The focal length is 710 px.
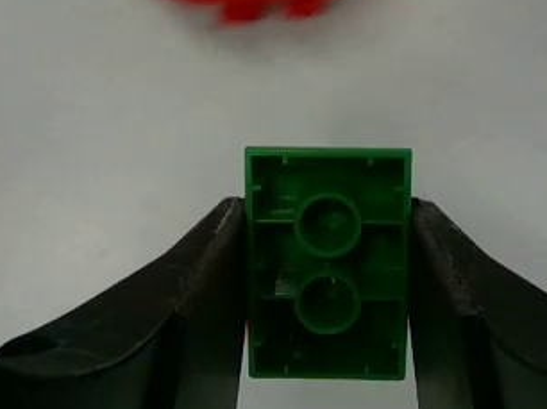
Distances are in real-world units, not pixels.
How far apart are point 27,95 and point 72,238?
0.041 metres

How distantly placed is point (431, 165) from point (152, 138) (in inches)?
2.95

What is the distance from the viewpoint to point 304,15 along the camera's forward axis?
167 millimetres

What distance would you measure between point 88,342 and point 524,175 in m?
0.138

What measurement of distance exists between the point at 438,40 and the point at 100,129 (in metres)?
0.093

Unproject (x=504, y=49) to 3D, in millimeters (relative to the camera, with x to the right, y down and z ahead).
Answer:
(60, -40, 176)

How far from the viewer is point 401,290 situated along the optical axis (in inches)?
5.52

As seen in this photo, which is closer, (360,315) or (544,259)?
(360,315)

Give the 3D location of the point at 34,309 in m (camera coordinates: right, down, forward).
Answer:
(-0.066, 0.029, 0.207)

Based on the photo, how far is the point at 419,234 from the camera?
4.78 inches

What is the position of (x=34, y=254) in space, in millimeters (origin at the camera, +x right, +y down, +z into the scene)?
(-66, 13, 203)

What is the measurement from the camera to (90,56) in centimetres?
18.7

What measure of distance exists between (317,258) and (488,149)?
6.8 centimetres

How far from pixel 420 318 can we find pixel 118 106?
0.352ft

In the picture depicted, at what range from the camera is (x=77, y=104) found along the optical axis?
0.191 m

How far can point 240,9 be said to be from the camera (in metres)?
0.173

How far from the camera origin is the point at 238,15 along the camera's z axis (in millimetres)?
174

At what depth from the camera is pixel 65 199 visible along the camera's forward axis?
7.78 inches

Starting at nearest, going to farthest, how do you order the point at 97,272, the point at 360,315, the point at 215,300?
the point at 215,300
the point at 360,315
the point at 97,272

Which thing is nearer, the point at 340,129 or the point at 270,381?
the point at 340,129

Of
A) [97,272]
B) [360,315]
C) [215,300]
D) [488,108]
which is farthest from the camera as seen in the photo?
[97,272]

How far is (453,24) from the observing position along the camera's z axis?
0.175 meters
